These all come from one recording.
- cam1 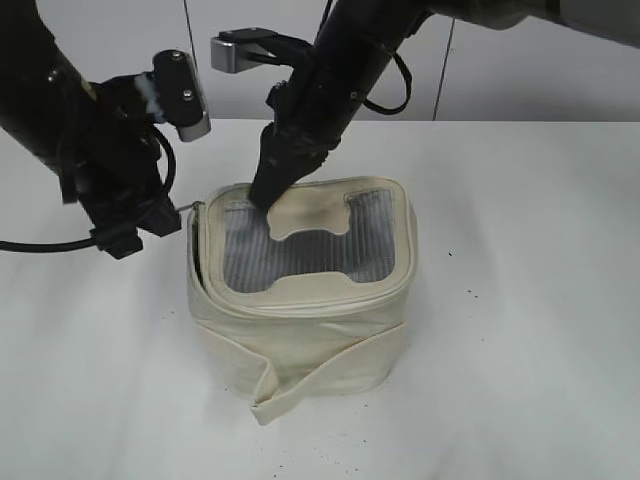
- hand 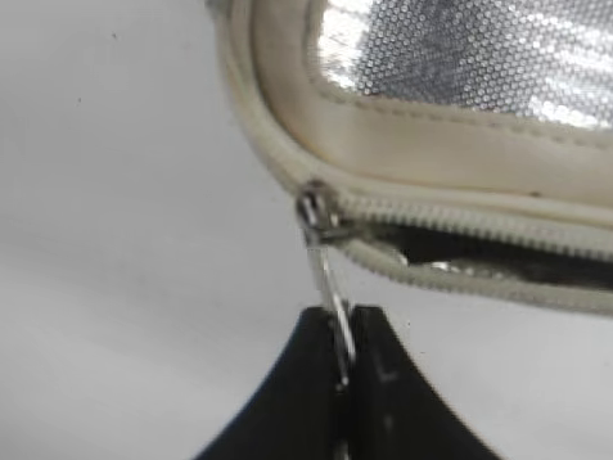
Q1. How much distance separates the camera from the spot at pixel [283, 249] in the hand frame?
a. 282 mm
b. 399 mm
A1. a

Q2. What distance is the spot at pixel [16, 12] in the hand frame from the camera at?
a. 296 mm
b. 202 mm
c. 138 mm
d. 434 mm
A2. a

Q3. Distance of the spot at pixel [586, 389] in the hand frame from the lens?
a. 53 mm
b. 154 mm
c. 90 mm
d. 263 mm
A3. d

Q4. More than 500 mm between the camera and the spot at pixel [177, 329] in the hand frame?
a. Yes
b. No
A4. b

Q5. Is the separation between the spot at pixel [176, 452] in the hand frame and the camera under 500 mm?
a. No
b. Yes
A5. b

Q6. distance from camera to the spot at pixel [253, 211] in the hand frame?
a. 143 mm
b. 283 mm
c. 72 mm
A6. b

